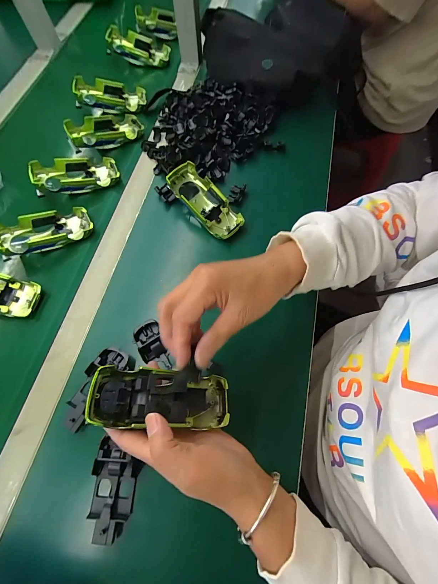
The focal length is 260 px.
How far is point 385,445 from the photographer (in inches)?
8.44

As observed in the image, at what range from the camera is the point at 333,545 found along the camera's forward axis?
0.237 meters

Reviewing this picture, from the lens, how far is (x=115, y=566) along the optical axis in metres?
0.280

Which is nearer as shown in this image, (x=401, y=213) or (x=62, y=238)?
(x=401, y=213)

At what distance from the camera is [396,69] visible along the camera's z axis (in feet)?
2.378

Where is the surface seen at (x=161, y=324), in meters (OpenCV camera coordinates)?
(-0.055, 0.031, 0.244)

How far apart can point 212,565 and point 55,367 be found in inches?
12.18

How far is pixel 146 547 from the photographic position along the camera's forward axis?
30.0 centimetres

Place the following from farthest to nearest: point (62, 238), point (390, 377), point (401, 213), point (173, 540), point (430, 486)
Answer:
point (62, 238) → point (173, 540) → point (401, 213) → point (390, 377) → point (430, 486)

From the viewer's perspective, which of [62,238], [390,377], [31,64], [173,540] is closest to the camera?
[390,377]

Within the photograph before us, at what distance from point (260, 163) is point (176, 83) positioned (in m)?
0.343

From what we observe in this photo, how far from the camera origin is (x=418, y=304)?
9.16 inches

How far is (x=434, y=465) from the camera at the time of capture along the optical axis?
177 millimetres

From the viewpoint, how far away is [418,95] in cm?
79.1

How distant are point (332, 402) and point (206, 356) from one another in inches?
7.15

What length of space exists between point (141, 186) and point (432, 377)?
469 millimetres

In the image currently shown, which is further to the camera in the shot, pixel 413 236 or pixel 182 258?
pixel 182 258

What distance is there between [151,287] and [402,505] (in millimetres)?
348

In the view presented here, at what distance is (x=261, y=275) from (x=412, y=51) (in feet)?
2.938

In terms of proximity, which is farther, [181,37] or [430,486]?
[181,37]

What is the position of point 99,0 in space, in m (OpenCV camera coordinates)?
(-0.331, -0.803, 0.743)

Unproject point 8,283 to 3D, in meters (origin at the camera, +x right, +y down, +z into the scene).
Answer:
(-0.307, -0.010, 0.381)

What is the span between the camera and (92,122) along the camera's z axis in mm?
494
